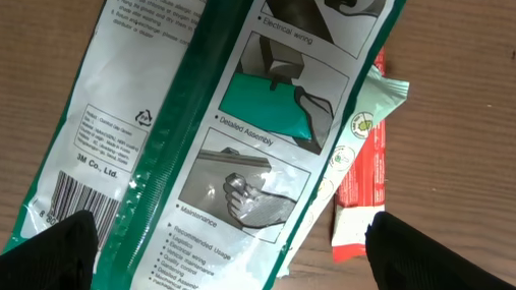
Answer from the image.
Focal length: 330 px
If a robot correctly reported which side of the packet seen at <201, 127> the barcode seen at <74, 198> is on, what did it report, left or right? -> Left.
An arm moving in from the image's right side grabs the first object it reaches horizontally. Which is it, the packet seen at <201, 127> or the barcode seen at <74, 198>? -> The packet.
